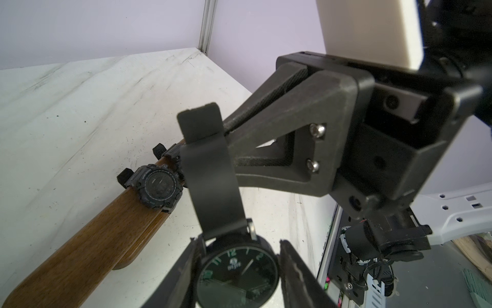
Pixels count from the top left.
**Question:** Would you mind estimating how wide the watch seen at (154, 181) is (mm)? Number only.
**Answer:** 64

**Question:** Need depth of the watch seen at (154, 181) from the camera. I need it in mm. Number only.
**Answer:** 221

